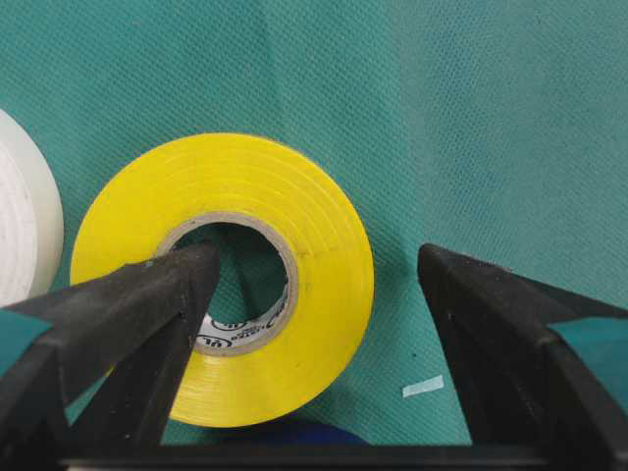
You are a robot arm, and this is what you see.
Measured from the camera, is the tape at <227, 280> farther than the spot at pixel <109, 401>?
Yes
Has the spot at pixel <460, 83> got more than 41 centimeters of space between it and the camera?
No
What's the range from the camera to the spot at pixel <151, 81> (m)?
0.165 meters
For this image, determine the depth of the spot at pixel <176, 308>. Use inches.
5.3 inches
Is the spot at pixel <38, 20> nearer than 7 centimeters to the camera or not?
No
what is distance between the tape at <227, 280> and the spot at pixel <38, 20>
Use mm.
84 millimeters
